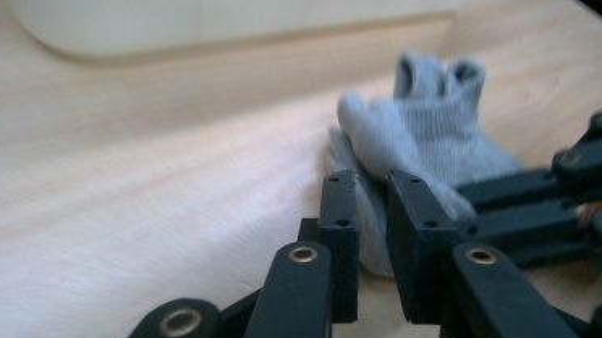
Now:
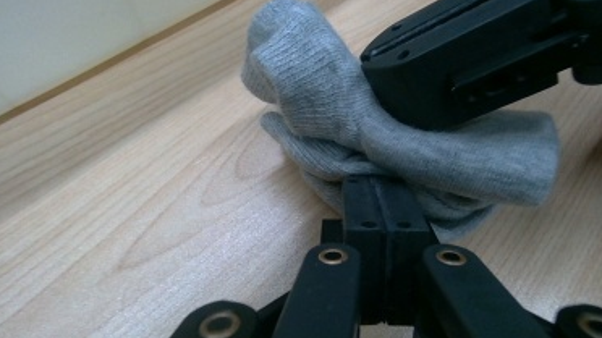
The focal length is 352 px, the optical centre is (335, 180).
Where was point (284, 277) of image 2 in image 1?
hidden
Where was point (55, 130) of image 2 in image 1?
[223, 76]
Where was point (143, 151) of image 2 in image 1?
[295, 117]
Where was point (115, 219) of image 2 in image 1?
[275, 161]
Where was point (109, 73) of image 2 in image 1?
[265, 48]
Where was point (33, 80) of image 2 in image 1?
[222, 32]
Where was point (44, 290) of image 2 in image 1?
[220, 197]
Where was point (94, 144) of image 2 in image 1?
[255, 98]
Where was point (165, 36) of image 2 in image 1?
[310, 36]
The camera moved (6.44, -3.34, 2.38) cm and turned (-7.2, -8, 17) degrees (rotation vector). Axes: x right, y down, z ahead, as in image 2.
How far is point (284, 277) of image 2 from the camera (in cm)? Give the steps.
Same point in image 1: hidden, so can't triangulate
Estimated depth ≈ 10.7 cm
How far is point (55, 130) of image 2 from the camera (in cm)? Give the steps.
Same point in image 1: (223, 76)
Lens distortion: small
With the camera's turn undone = (223, 76) rotated by (7.2, 8, -17) degrees = (240, 63)
Shift in x = 240 - 55 = 185 px
Pixels from centre = 240 - 335 = -95 px
Depth = (focal length * move right - pixels from centre * move ahead) / shift = (352 * 6.44 - (-95) * 2.38) / 185 = (2266.88 - (-226.1)) / 185 = 2492.98 / 185 = 13.5 cm
